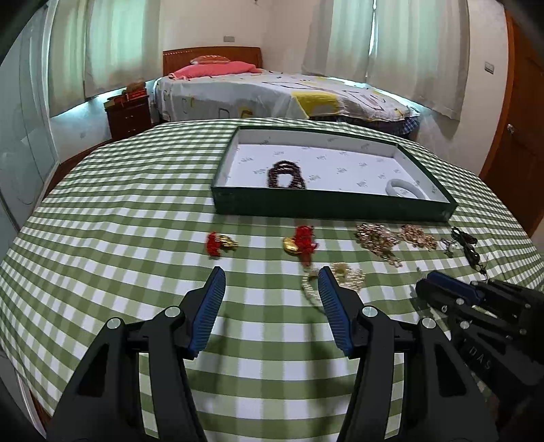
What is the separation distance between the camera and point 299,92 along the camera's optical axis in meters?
0.572

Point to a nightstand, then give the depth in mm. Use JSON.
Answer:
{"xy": [128, 114], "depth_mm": 1460}

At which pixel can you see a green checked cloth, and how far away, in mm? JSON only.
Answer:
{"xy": [119, 211], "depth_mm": 215}

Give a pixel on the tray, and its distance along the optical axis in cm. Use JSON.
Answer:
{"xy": [326, 204], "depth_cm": 21.0}

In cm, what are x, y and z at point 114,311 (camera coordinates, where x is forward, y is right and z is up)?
(12.4, -13.1, -7.6)

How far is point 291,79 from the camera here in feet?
3.527

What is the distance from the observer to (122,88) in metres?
1.428

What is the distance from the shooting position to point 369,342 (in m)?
0.059

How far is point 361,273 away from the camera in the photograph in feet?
0.541

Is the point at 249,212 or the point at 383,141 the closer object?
the point at 249,212

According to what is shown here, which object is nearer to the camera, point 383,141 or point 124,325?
point 124,325

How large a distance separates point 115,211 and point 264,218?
193mm

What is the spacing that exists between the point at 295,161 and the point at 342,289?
263mm

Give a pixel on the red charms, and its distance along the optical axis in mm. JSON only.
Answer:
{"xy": [219, 241], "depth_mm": 186}

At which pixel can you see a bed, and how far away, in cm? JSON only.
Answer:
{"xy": [279, 92], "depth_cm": 58.4}

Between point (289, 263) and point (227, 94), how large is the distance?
2.803ft

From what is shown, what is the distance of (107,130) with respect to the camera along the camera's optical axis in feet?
5.314

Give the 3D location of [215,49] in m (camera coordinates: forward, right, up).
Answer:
(1.865, -0.697, 2.080)

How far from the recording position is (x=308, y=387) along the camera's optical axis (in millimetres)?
100

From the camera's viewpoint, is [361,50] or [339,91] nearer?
[339,91]

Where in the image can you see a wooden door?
[517,119]

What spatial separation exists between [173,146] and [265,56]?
282.2 centimetres

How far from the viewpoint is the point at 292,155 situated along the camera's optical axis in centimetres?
34.0
